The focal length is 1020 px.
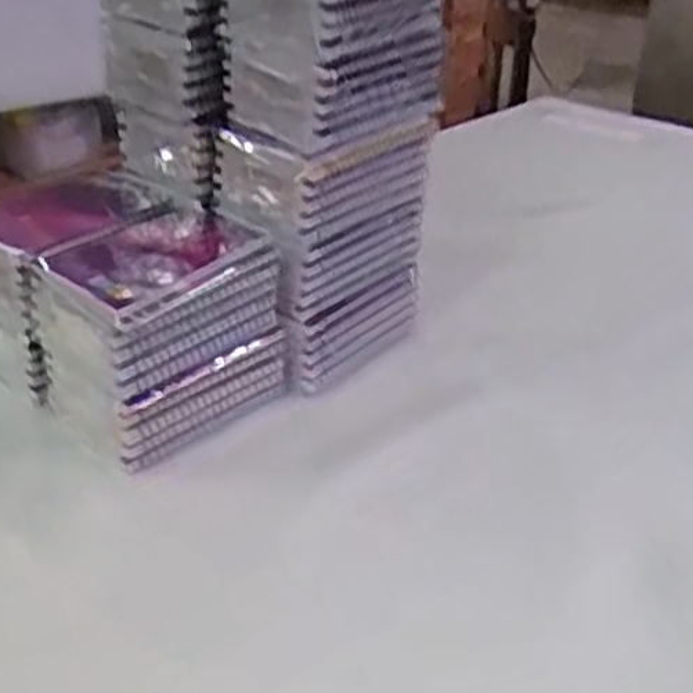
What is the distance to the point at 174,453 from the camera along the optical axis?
0.661 metres

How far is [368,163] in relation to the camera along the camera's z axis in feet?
2.296

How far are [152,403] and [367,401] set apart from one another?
6.11 inches

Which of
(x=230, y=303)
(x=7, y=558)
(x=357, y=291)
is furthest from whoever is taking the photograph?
(x=357, y=291)

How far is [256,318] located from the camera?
678 mm

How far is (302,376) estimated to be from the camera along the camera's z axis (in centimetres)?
72.1

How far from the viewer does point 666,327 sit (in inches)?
29.81

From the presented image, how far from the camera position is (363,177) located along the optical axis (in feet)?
2.302

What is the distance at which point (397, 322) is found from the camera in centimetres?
78.2

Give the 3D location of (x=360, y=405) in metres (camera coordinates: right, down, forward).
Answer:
(0.009, 0.041, 0.706)

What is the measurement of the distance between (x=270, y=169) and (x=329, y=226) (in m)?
0.056

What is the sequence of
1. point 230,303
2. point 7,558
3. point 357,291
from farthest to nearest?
point 357,291 > point 230,303 > point 7,558

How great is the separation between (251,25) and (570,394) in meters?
0.323

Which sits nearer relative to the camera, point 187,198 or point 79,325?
point 79,325

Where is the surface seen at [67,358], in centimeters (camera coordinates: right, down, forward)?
(-18.0, 0.8, 65.3)

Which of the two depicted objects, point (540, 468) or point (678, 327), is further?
point (678, 327)

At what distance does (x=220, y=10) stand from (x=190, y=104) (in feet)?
0.214

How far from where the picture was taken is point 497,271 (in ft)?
3.049

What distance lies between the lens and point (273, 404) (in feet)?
2.333

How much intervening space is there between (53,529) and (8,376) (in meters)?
0.144

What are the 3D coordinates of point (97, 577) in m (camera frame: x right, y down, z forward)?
(-0.142, 0.131, 0.581)

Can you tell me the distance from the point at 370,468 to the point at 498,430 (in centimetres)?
9.4

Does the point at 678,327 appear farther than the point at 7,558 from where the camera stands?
Yes
